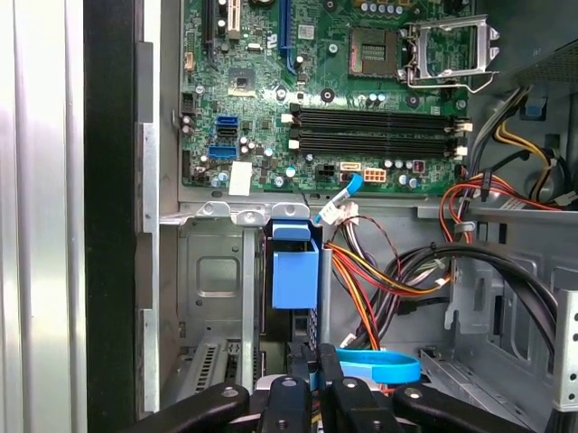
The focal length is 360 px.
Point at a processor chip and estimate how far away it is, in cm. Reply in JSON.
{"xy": [372, 45], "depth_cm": 29.7}
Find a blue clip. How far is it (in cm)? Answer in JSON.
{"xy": [386, 367], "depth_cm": 15.7}
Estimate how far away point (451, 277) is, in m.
0.275
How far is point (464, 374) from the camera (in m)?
0.297
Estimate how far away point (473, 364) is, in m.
0.297
